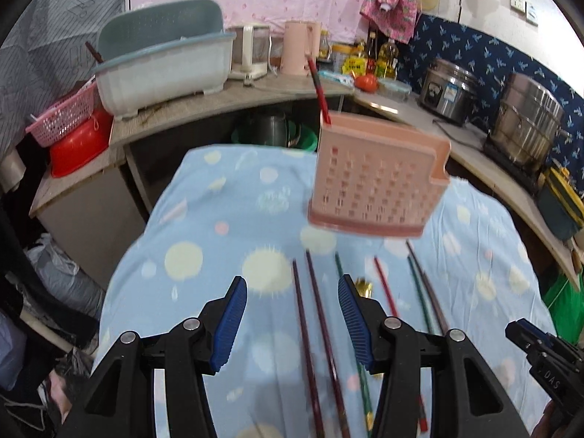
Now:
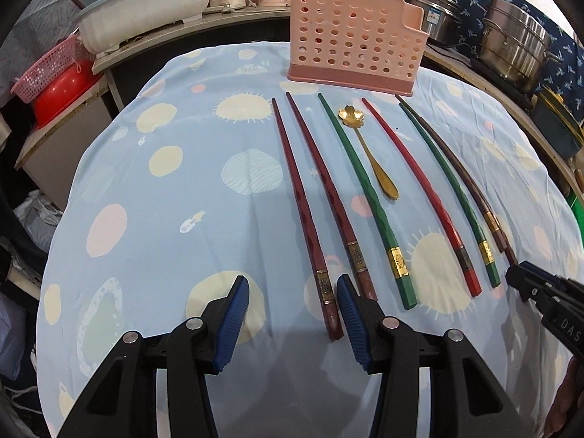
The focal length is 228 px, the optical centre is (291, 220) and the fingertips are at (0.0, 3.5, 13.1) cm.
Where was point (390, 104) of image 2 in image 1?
[399, 258]
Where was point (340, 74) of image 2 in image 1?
[358, 225]
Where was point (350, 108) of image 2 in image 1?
[362, 283]
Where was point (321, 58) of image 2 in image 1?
[343, 208]
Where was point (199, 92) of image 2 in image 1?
[223, 234]
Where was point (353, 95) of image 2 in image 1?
[367, 251]
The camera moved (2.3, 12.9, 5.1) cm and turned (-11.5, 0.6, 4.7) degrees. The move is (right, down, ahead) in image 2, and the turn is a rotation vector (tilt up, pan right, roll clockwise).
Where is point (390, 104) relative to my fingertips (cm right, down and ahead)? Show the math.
In image 1: (399, 258)
Lens distortion: too large to triangulate
Depth ~ 24.2 cm
Right of the camera ~ 12.6 cm
Down from the camera ~ -14.7 cm
From the fingertips = (right, down, depth) - fingertips = (12.6, -14.7, 24.2) - (0.0, 3.5, 13.1) = (12.6, -18.2, 11.1) cm
Between the fingers? no
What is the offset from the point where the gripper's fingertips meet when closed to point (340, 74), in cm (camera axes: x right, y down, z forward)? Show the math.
In image 1: (358, 225)
Lens distortion: too large to triangulate
Depth ~ 25.2 cm
Right of the camera ~ 6.5 cm
Down from the camera ~ -19.3 cm
From the fingertips = (right, down, depth) - fingertips = (6.5, -19.3, 25.2) - (0.0, 3.5, 13.1) = (6.5, -22.8, 12.1) cm
Between the fingers? no
